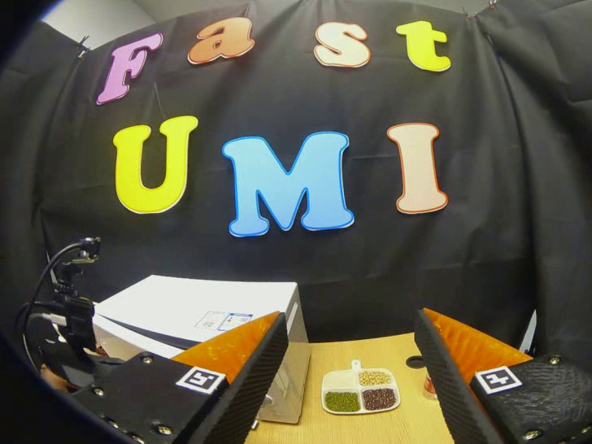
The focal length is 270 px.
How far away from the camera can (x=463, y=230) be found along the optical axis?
647mm

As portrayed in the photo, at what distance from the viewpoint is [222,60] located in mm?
671

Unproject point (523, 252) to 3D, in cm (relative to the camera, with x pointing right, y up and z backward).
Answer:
(66.3, -12.0, -55.0)

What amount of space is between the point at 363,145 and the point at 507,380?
2.341 ft

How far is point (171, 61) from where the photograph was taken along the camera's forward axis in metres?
0.667

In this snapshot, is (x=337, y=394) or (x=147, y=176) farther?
(x=147, y=176)

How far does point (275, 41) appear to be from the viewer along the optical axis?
2.158 feet

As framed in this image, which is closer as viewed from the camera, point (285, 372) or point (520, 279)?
point (285, 372)

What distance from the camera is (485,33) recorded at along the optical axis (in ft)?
1.683

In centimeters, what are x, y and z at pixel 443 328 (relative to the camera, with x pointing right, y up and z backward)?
(7.2, -6.5, -10.8)

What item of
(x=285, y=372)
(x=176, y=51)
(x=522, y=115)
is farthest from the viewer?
(x=176, y=51)

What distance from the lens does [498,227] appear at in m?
0.593

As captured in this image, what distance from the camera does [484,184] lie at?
1.997 ft

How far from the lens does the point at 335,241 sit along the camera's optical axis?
2.349 ft

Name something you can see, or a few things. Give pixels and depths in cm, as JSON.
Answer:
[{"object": "oven", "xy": [201, 310], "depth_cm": 43.7}, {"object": "divided dish", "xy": [361, 391], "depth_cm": 43.5}]

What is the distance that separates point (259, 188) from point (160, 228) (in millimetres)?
356

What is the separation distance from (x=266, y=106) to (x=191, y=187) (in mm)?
343

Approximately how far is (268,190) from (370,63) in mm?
550
